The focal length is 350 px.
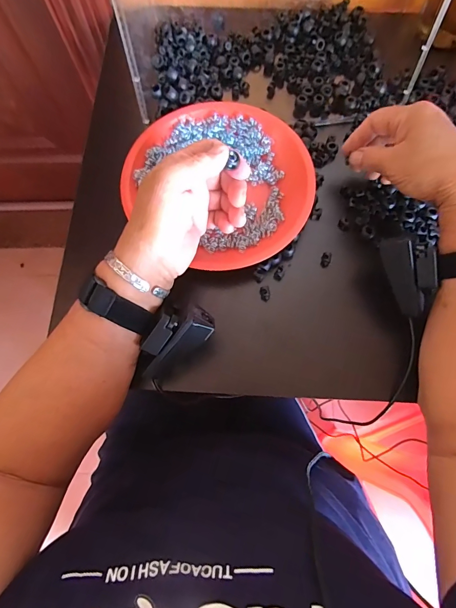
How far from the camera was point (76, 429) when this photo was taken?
0.28 metres

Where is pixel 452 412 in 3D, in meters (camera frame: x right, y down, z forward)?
(0.179, 0.087, 0.279)

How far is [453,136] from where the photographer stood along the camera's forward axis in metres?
0.28

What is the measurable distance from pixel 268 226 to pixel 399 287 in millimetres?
139

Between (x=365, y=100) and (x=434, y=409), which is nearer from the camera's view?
(x=434, y=409)

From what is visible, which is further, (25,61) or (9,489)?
(25,61)

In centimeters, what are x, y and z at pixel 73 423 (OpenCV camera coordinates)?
(-12.2, 9.4, 27.6)

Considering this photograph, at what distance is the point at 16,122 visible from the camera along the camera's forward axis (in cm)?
93.5

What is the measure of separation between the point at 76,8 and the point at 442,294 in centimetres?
56.4

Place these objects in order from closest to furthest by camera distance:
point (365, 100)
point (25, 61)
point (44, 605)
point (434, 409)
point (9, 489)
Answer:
point (44, 605), point (9, 489), point (434, 409), point (365, 100), point (25, 61)

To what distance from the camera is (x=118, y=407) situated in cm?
31.1

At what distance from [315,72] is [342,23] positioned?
0.07m

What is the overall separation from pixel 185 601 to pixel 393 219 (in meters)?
0.37

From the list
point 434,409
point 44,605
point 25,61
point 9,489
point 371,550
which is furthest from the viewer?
point 25,61

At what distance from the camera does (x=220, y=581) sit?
0.20m

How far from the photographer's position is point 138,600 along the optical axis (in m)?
0.20

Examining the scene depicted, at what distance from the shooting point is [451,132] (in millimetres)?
276

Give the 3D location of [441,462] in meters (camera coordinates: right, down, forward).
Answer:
(0.173, 0.128, 0.283)

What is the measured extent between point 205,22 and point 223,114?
143 mm

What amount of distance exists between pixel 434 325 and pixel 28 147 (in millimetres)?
1148

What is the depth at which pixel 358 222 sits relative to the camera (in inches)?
14.50

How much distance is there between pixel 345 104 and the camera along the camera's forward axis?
40.5 cm

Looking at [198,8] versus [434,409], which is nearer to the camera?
[434,409]
